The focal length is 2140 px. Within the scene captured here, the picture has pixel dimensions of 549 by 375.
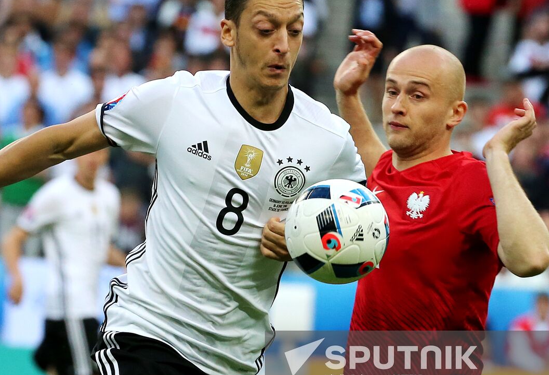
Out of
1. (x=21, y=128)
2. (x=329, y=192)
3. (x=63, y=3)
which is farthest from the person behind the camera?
(x=63, y=3)

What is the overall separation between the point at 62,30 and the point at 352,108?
73.6 feet

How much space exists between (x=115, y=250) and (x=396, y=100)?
32.1 ft

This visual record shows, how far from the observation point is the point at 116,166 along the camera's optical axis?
26502mm

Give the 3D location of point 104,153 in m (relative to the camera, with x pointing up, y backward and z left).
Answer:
(0.31, -19.62, 1.56)

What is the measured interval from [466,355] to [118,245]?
16320 mm

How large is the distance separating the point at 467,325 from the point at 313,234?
2.86 ft

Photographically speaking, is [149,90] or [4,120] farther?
[4,120]

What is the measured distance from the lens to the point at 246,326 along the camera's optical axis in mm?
9804

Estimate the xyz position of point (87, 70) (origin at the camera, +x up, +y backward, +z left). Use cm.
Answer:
(174, -3191, 278)

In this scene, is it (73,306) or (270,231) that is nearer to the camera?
(270,231)

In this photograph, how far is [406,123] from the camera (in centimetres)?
948

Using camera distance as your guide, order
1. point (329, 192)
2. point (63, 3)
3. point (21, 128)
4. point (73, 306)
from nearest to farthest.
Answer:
point (329, 192)
point (73, 306)
point (21, 128)
point (63, 3)

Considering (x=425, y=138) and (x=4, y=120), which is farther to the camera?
(x=4, y=120)

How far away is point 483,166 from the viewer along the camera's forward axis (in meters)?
9.45

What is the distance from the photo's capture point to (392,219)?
953 cm

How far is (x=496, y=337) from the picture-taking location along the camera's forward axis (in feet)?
65.8

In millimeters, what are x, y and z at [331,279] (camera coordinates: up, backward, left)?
(-391, -9161, -243)

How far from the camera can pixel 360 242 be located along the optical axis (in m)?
8.89

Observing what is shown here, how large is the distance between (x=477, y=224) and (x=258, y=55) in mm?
1244

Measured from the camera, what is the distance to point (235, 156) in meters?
9.51

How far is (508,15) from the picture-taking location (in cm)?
3194

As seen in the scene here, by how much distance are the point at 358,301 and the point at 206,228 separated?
31.0 inches
